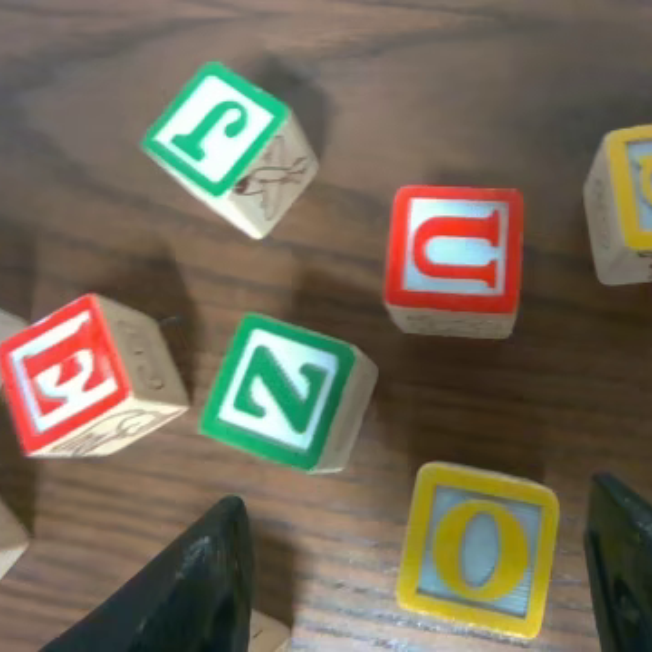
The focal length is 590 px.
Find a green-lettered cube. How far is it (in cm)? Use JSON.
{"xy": [288, 401], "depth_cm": 13.2}
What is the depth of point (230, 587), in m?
0.09
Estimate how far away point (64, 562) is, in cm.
16.0
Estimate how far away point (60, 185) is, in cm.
18.8
